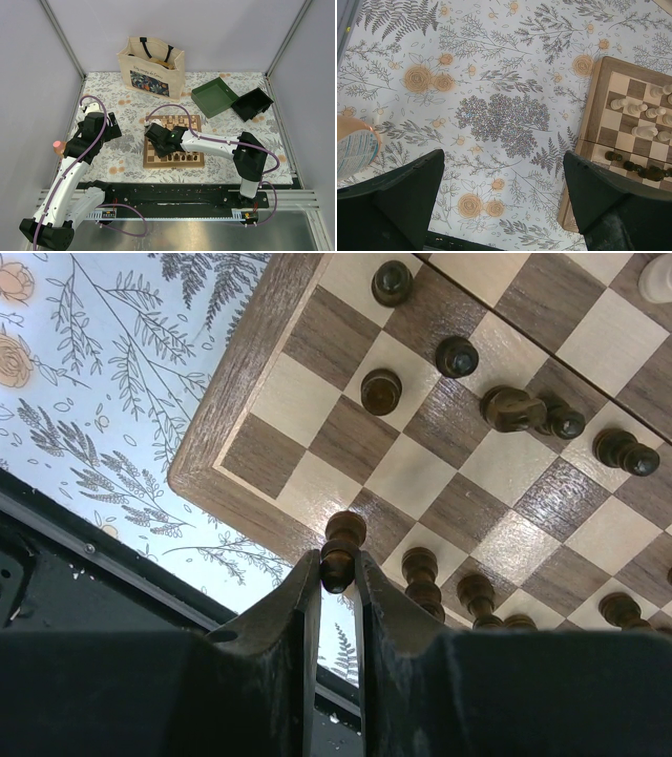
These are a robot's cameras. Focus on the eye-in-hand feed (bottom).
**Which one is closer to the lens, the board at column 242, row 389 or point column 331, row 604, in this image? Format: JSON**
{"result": "board at column 242, row 389"}

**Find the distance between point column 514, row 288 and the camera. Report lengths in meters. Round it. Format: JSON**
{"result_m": 0.15}

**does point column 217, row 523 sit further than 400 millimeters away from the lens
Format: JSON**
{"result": false}

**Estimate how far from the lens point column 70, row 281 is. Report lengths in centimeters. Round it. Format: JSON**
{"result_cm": 19}

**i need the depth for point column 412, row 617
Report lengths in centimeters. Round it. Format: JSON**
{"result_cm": 9}

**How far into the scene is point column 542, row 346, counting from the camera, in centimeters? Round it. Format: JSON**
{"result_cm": 16}

